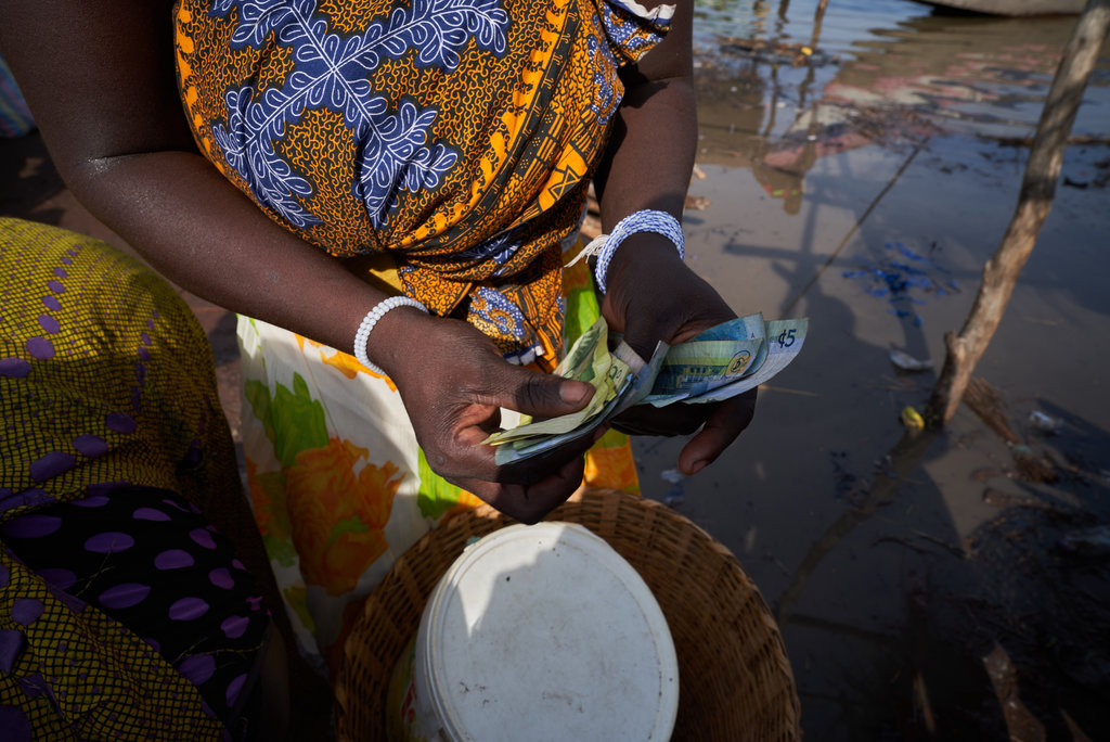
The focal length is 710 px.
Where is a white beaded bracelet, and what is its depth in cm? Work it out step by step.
Position in the image: (626, 231)
Endpoints: (567, 266), (676, 219)
Size in pixels = √((676 − 567)² + (266 − 219)²) = 119 px
True size ≈ 6.8 cm
Distance from the camera = focal length × true size ÷ size in pixels = 710 × 6.8 ÷ 119 = 40.6 cm
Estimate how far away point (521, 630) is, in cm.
39.4
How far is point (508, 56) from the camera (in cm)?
33.1
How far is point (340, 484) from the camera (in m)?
0.425
